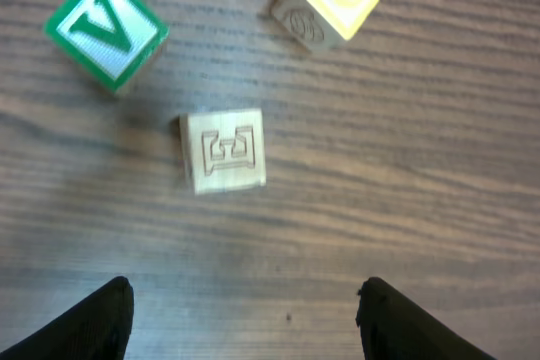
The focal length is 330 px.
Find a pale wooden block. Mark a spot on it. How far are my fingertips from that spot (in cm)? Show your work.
Where the fingertips would meet: pixel (240, 295), depth ~ 9.5 cm
Pale wooden block: pixel (223, 135), depth ~ 12.5 cm
Ahead = object depth - fingertip depth = 12.5 - 9.5 = 3.0 cm
Right of the fingertips ~ -0.7 cm
Down from the fingertips ~ -5.1 cm
Total distance = sqrt(ahead**2 + right**2 + down**2) = sqrt(3.0**2 + (-0.7)**2 + (-5.1)**2) = 6.0 cm
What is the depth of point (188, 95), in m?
0.148
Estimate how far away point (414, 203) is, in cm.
19.3
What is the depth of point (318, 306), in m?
0.188
